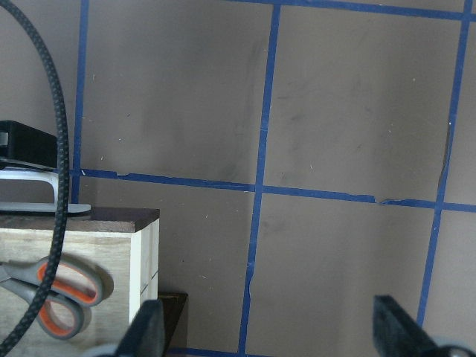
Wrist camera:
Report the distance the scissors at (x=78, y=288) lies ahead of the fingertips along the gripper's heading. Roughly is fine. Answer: 15 centimeters
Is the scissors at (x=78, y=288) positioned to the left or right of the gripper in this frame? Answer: left
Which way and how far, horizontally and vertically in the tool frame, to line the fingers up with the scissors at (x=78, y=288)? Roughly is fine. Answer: left 16 centimeters / down 6 centimeters
